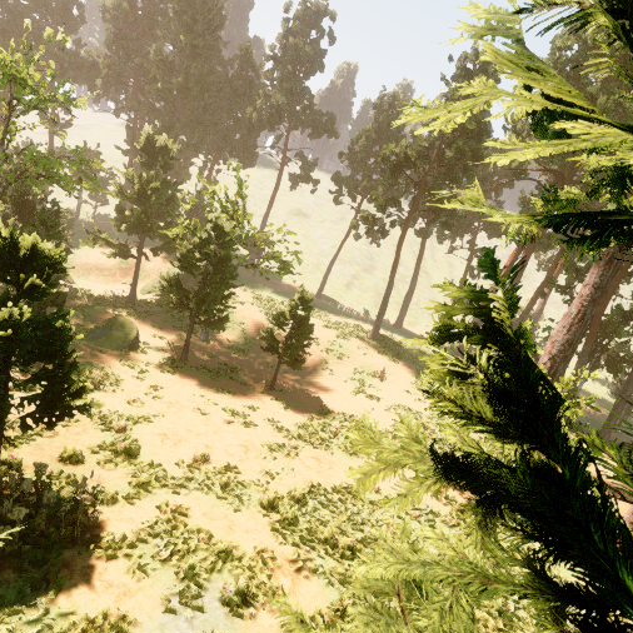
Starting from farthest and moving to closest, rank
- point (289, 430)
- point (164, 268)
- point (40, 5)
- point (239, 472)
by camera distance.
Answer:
point (40, 5) > point (164, 268) > point (289, 430) > point (239, 472)

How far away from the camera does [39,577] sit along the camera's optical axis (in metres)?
7.02

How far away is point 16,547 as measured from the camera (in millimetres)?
7334

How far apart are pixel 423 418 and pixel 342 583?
14439 millimetres

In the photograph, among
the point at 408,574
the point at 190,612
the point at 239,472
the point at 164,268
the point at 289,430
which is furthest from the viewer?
the point at 164,268

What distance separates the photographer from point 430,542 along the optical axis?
2038mm

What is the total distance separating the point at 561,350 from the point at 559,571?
12.8 m

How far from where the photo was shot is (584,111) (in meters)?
1.88

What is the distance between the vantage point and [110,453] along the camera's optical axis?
11962mm

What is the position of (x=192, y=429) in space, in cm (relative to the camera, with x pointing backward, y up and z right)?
(-1512, -442, -485)

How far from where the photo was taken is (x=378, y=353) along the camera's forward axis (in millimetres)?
31644

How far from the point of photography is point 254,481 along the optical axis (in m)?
12.8

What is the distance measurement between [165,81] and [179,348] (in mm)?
38004

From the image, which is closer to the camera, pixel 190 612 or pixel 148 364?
pixel 190 612

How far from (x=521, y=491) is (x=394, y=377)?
89.6ft

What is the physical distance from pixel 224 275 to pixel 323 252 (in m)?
47.0

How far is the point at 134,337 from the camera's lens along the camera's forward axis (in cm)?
2276

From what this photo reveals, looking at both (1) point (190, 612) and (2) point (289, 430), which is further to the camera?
(2) point (289, 430)

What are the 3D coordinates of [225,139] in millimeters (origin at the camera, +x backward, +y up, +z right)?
(-47810, 20625, -10742)

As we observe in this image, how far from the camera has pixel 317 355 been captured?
30.7 metres

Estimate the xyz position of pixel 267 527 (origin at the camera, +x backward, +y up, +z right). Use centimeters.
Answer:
(-1065, -582, -137)

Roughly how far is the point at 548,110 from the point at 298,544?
10.9 meters

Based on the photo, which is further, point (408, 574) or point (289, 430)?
point (289, 430)
